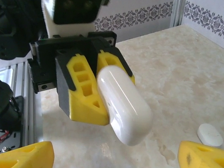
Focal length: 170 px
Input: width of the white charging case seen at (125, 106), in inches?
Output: around 1.1 in
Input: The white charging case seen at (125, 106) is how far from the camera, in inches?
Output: around 4.4 in
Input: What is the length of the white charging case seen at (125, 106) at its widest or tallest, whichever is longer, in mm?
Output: around 61 mm
